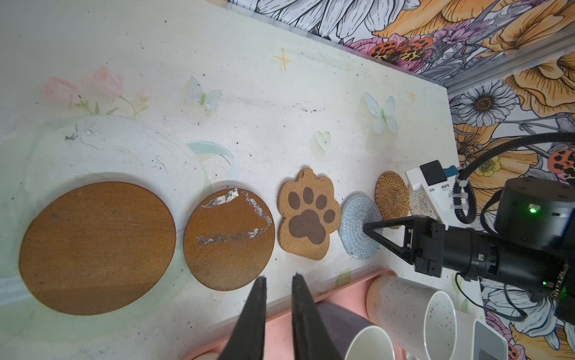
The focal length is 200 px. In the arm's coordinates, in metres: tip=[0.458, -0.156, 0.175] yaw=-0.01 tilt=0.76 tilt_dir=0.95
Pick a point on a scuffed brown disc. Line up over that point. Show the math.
Scuffed brown disc: pixel (229, 240)
Where the gripper would land: (215, 239)
Gap right in the image ≈ 0.016 m
Gap up in the image ≈ -0.003 m
Image right, in the arm's axes = (cos(yaw), sin(yaw)) = (cos(-0.01), sin(-0.01)) = (1.000, -0.010)
Image up, in the arm's axes = (-sin(yaw), cos(yaw)) = (0.010, 1.000)
Move = gap right · image right + gap up · image up = 0.016 · (1.000, -0.010) + (-0.003) · (0.010, 1.000) = (0.016, -0.003) m
Goal = tip + move = (0.458, -0.156) + (0.016, -0.003) = (0.474, -0.159) m
Length of the move = √(0.016² + (-0.003)²) = 0.016 m
Lined up already (within 0.02 m)? 0.016 < 0.02, so yes
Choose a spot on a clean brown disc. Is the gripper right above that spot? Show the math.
Clean brown disc: pixel (96, 246)
Where the gripper would land: (215, 239)
Gap right in the image ≈ -0.105 m
Gap up in the image ≈ 0.002 m
Image right, in the arm's axes = (cos(yaw), sin(yaw)) = (cos(-0.01), sin(-0.01)) = (1.000, -0.010)
Image up, in the arm's axes = (-sin(yaw), cos(yaw)) = (0.010, 1.000)
Move = gap right · image right + gap up · image up = -0.105 · (1.000, -0.010) + 0.002 · (0.010, 1.000) = (-0.105, 0.003) m
Goal = tip + move = (0.458, -0.156) + (-0.105, 0.003) = (0.353, -0.153) m
Length of the move = √((-0.105)² + 0.003²) = 0.105 m
Lined up (within 0.02 m)? 0.105 ≥ 0.02, so no
